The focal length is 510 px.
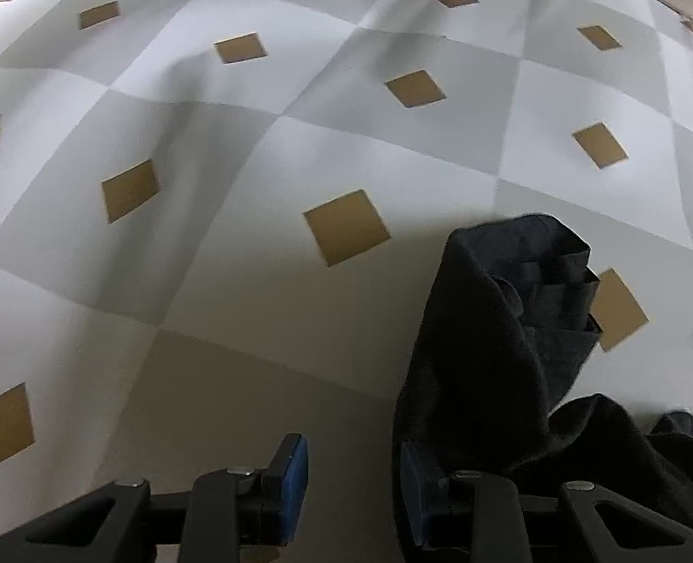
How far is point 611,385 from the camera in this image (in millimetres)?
260

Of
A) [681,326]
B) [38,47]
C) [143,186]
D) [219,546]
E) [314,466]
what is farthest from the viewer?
[38,47]

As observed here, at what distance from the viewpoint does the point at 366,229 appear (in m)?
0.308

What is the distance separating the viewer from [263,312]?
11.07 inches

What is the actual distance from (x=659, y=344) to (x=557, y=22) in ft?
1.303

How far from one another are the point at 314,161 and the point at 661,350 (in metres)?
0.257

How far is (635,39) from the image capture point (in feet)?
1.607

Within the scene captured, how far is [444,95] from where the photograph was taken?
422mm

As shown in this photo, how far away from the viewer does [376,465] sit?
0.788ft

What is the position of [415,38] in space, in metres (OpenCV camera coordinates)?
(0.067, -0.245, 0.469)

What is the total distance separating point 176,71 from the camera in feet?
1.367

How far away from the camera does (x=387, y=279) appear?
0.956 ft

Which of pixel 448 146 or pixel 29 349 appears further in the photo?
pixel 448 146

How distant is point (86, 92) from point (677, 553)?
1.584ft

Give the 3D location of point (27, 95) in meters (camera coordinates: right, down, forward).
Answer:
(-0.289, -0.177, 0.379)

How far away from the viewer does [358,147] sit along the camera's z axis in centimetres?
35.6

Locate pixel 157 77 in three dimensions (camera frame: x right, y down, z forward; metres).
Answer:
(-0.168, -0.186, 0.411)

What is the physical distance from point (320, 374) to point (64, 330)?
0.173 metres

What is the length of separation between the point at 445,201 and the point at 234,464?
0.676 feet

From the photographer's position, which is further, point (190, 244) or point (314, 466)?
point (190, 244)

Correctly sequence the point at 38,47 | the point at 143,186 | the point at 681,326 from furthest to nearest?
the point at 38,47 → the point at 143,186 → the point at 681,326

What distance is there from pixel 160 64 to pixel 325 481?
1.267ft

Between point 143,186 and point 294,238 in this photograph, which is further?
point 143,186
